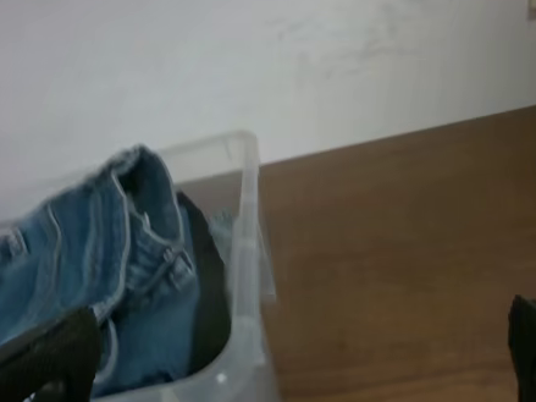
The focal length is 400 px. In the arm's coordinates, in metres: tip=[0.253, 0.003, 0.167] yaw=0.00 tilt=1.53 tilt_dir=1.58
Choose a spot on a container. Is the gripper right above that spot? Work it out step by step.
Container: at (248, 207)
Going straight down, the gripper lands: below the picture
Gap right in the picture: about -0.037 m
Gap up in the picture: about 0.150 m
Picture right, in the arm's axes = (cos(yaw), sin(yaw)) = (cos(0.00), sin(0.00)) = (1.000, 0.000)
Picture up, in the arm's axes = (-sin(yaw), cos(yaw)) = (0.000, 1.000)
Move = gap right * picture right + gap up * picture up = -0.037 * (1.000, 0.000) + 0.150 * (0.000, 1.000) = (-0.037, 0.150) m
New position = tip + move = (0.253, 0.003) + (-0.037, 0.150) = (0.216, 0.153) m
Length of the move = sqrt((-0.037)^2 + 0.150^2) = 0.154 m
Lined up (within 0.02 m)? 0.154 >= 0.02, so no
